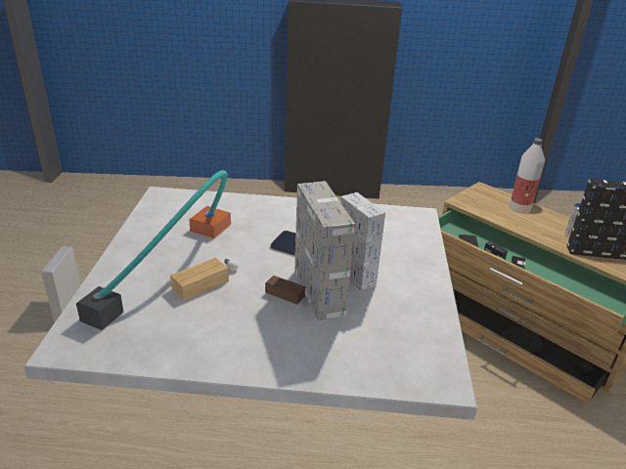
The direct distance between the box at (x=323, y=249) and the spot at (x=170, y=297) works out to 331mm.
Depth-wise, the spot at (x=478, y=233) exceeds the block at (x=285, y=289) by 1316mm.
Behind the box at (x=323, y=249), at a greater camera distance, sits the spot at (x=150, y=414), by 1058mm.
